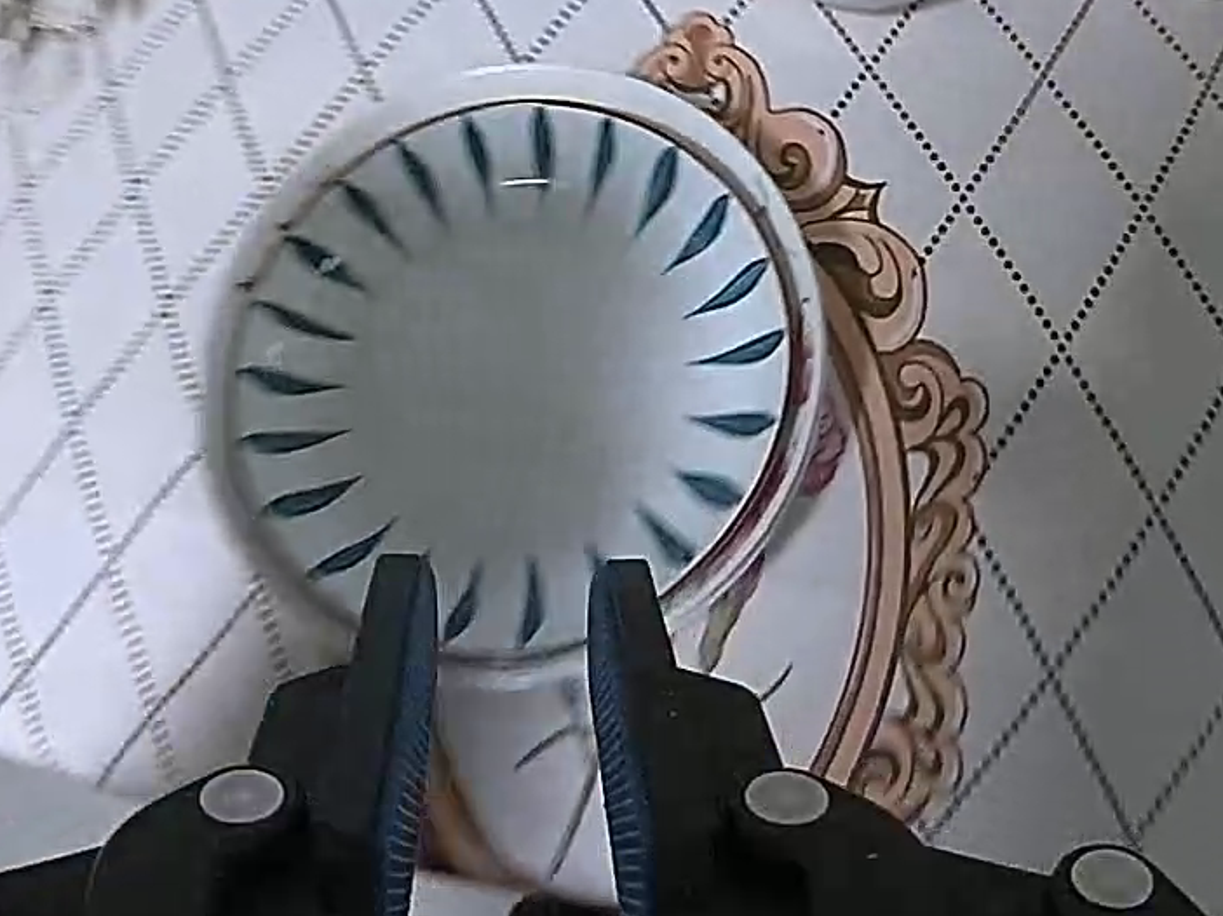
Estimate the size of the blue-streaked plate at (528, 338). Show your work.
True span ≈ 19.5 cm
Edge pixels: (493, 661), (543, 69)
Span in the image = √((543 − 493)² + (661 − 69)²) = 594 px
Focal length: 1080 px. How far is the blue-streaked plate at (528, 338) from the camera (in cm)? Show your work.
Distance from the camera = focal length × true span / span in the image = 1080 × 19.5 / 594 = 35.5 cm
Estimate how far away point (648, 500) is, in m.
0.321
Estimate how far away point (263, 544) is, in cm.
32.6
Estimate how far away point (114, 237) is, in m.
0.449
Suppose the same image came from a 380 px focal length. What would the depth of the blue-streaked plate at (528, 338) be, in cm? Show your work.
Distance from the camera = focal length × true span / span in the image = 380 × 19.5 / 594 = 12.5 cm
